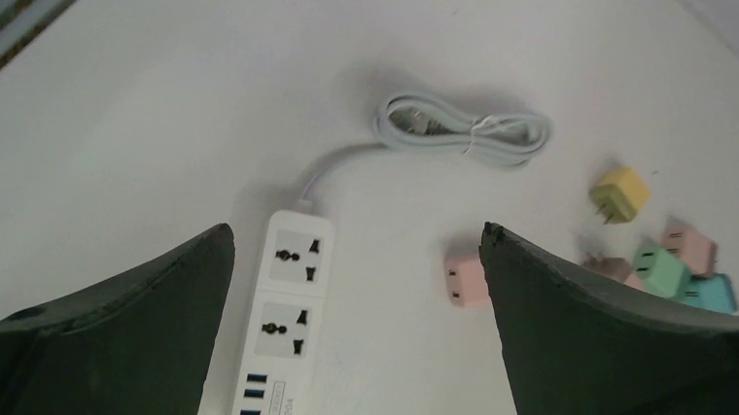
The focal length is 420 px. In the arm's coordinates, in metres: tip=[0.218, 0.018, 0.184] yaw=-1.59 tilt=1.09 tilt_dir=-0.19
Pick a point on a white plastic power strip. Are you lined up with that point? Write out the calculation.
White plastic power strip: pixel (297, 255)
Where the gripper would land if lowered straight down: (288, 247)
Offset right in the image ≈ 0.007 m
Offset up in the image ≈ -0.005 m
Image right, in the arm's axes = (cos(yaw), sin(yaw)) = (cos(-1.59), sin(-1.59)) = (-0.019, -1.000)
Image up, in the arm's axes = (-sin(yaw), cos(yaw)) = (1.000, -0.019)
Move = offset right × image right + offset up × image up = 0.007 × (-0.019, -1.000) + (-0.005) × (1.000, -0.019) = (-0.005, -0.007) m
Target = tip + move = (0.218, 0.018) + (-0.005, -0.007) = (0.213, 0.011) m
Distance to move = √((-0.005)² + (-0.007)²) = 0.009 m
Lined up (within 0.02 m)? 0.009 < 0.02, so yes
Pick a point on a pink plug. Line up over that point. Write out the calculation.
Pink plug: pixel (463, 268)
Where the gripper would land if lowered straight down: (288, 247)
Offset right in the image ≈ 0.144 m
Offset up in the image ≈ -0.016 m
Image right, in the arm's axes = (cos(yaw), sin(yaw)) = (cos(-1.59), sin(-1.59)) = (-0.019, -1.000)
Image up, in the arm's axes = (-sin(yaw), cos(yaw)) = (1.000, -0.019)
Move = offset right × image right + offset up × image up = 0.144 × (-0.019, -1.000) + (-0.016) × (1.000, -0.019) = (-0.019, -0.144) m
Target = tip + move = (0.218, 0.018) + (-0.019, -0.144) = (0.199, -0.126) m
Distance to move = √((-0.019)² + (-0.144)²) = 0.145 m
Already lined up (within 0.02 m)? 0.145 ≥ 0.02, so no
